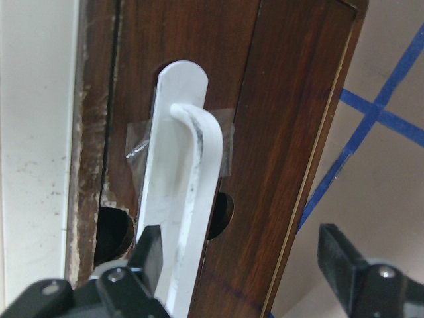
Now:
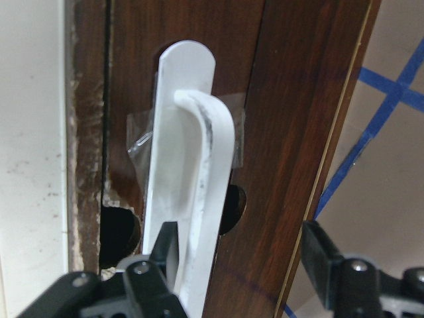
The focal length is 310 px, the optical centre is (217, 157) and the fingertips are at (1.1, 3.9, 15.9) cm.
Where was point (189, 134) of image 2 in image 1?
[182, 143]
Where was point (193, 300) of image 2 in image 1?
[181, 297]
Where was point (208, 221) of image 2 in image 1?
[196, 221]
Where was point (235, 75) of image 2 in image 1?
[226, 92]
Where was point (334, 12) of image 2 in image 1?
[317, 39]
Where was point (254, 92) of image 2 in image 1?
[242, 108]
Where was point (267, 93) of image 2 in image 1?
[255, 109]
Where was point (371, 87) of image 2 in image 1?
[351, 107]
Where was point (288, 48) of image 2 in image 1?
[275, 69]
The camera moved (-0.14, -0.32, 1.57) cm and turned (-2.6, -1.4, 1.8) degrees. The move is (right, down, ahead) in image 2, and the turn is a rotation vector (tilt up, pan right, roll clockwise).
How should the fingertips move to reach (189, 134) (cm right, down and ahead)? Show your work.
Same point in image 1: (182, 143)
Lens distortion: small
Corrected for the turn = (182, 143) rotated by (2.6, 1.4, -1.8) degrees = (189, 130)
Shift in y = 130 - 134 = -4 px, too small to triangulate
Estimated depth: about 14.9 cm
Right of the camera = (x - centre x) * depth / focal length = (189 - 217) * 14.9 / 310 = -1.3 cm
Down from the camera = (y - centre y) * depth / focal length = (134 - 157) * 14.9 / 310 = -1.1 cm
Offset = (right, down, depth) - fingertips = (-1.3, -1.1, 14.9) - (1.1, 3.9, 15.9) = (-2.4, -5.0, -1.0) cm
Between the fingers? no
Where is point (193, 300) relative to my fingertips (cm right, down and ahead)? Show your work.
Same point in image 1: (181, 297)
Lens distortion: small
Corrected for the turn = (181, 297) rotated by (2.6, 1.4, -1.8) degrees = (193, 281)
Shift in y = 281 - 300 = -19 px
Pixels from centre = 281 - 157 = 124 px
Depth = (focal length * move down - pixels from centre * move ahead) / shift = (310 * (-0.32) - 124 * 1.57) / (-19) = (-99.2 - 194.68) / (-19) = -293.88 / (-19) = 15.5 cm
Right of the camera = (x - centre x) * depth / focal length = (193 - 217) * 15.5 / 310 = -1.2 cm
Down from the camera = (y - centre y) * depth / focal length = (300 - 157) * 15.5 / 310 = 7.2 cm
Offset = (right, down, depth) - fingertips = (-1.2, 7.2, 15.5) - (1.1, 3.9, 15.9) = (-2.3, 3.3, -0.4) cm
Between the fingers? no
